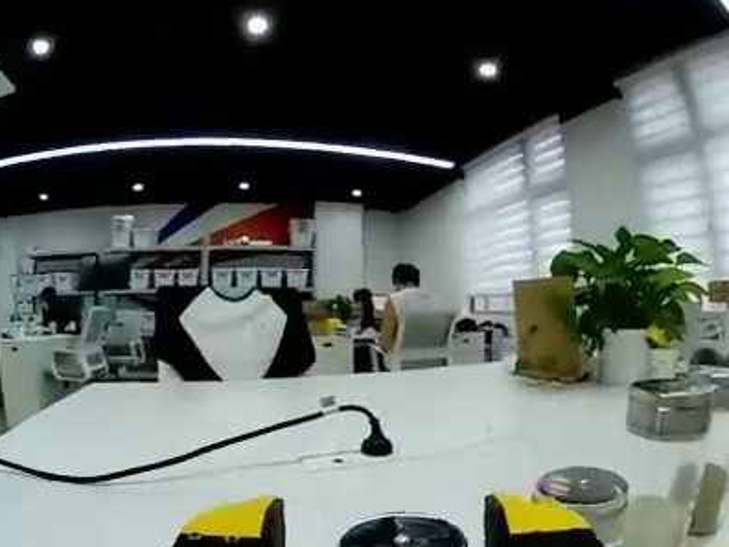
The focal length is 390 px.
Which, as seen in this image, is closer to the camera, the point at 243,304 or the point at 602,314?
the point at 602,314

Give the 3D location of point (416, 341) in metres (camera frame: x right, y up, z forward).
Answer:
(0.363, -0.469, 2.635)

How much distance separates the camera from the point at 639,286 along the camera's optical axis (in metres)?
0.675

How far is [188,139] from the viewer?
10.780ft

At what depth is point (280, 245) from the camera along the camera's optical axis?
5089mm

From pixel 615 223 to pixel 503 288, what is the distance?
58.50 inches

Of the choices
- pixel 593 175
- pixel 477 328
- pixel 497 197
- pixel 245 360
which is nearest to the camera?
pixel 245 360

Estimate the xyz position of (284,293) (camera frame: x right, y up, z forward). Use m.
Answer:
(-0.246, -0.059, 1.171)

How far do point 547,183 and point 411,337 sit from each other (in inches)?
74.54

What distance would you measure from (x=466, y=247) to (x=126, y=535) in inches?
173.46

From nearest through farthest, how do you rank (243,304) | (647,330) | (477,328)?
(647,330), (243,304), (477,328)

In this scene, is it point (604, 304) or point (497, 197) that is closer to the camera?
point (604, 304)

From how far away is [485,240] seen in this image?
4037 millimetres

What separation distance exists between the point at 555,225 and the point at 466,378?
8.617 feet

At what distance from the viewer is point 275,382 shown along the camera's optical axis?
2.966ft

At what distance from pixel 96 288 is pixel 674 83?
15.995 feet

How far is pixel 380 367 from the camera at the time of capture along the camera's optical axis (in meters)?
2.821

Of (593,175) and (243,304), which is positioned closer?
(243,304)

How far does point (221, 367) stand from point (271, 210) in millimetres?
4542

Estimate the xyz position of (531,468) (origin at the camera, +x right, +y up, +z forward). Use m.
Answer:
(0.170, -0.196, 0.332)

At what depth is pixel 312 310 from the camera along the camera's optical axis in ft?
9.420

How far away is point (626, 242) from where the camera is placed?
0.759m

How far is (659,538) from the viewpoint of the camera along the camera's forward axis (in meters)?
0.123
